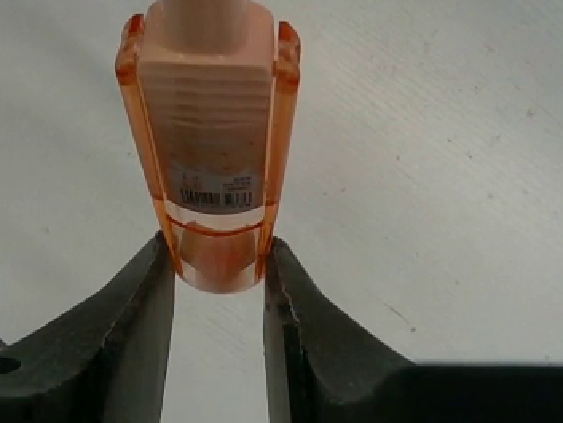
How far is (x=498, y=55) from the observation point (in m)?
0.33

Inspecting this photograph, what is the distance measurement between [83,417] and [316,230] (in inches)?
11.16

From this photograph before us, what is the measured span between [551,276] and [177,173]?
0.29m

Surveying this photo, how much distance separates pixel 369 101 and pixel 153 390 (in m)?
0.25

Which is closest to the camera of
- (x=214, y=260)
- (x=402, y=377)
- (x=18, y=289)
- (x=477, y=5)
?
(x=402, y=377)

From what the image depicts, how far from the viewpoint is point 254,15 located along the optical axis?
0.09m

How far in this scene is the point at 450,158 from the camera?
0.34m

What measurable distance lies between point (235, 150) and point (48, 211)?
0.911ft

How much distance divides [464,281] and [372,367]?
11.21 inches

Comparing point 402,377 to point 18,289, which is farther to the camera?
point 18,289

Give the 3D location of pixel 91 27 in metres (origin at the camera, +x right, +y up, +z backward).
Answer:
(-0.107, 0.103, -0.341)

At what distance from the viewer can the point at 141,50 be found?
8.5cm

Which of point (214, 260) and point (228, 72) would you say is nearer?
point (228, 72)

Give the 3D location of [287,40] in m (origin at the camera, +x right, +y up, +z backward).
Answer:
(0.001, 0.026, -0.095)

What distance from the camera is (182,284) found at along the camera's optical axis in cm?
35.3

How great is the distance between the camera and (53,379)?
6.7 centimetres

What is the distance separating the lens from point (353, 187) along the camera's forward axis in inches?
13.52

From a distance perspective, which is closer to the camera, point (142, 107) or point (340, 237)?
point (142, 107)

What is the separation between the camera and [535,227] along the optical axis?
34.1 cm

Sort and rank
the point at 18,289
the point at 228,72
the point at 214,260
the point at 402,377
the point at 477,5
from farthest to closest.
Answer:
the point at 18,289, the point at 477,5, the point at 214,260, the point at 228,72, the point at 402,377

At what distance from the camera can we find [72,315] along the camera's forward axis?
0.10m

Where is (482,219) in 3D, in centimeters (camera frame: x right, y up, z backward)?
(10.8, -0.4, -34.2)

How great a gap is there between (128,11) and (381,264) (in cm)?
19.8
